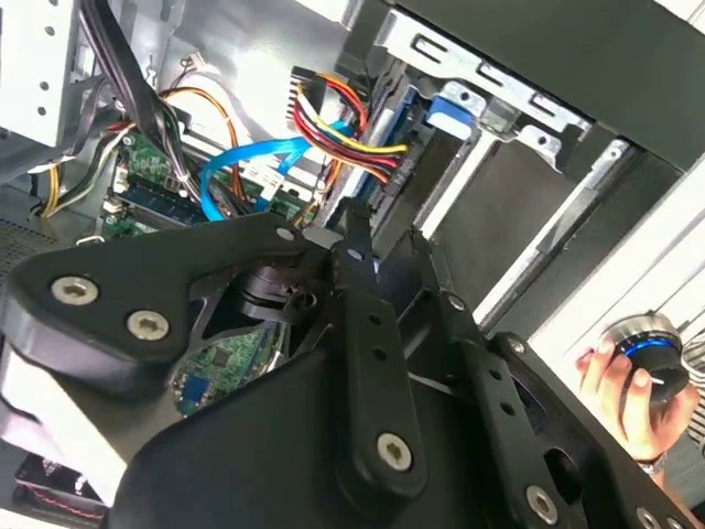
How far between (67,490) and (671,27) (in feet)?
1.403

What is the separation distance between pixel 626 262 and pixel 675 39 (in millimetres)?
289

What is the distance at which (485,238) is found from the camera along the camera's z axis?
0.272m

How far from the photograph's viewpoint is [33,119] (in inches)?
6.55

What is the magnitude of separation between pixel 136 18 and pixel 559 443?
0.278 m

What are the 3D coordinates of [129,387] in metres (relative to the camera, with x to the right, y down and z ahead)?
(-0.033, 0.018, 0.064)

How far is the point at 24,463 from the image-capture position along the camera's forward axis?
1.028 ft

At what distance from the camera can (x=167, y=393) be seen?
2.74 inches

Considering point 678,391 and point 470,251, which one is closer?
point 470,251

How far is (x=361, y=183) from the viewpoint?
19.4 cm

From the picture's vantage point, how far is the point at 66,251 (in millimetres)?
72

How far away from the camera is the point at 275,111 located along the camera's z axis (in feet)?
1.046

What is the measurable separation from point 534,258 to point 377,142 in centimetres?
8.2

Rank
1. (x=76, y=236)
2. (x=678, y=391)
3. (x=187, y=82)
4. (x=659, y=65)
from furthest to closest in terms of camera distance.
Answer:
1. (x=678, y=391)
2. (x=76, y=236)
3. (x=187, y=82)
4. (x=659, y=65)

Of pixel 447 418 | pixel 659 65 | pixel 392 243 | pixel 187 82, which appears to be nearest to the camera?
pixel 447 418

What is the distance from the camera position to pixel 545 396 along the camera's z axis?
10.4 centimetres

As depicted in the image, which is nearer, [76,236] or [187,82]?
[187,82]

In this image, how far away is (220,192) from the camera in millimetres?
277

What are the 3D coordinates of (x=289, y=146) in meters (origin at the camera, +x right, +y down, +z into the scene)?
(-0.031, -0.059, 0.221)

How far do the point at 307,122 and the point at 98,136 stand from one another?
0.224m

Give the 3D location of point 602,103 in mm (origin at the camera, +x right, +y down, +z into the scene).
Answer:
(85, -54, 146)

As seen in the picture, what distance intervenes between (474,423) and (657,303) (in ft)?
1.356

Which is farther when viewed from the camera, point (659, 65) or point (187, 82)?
point (187, 82)
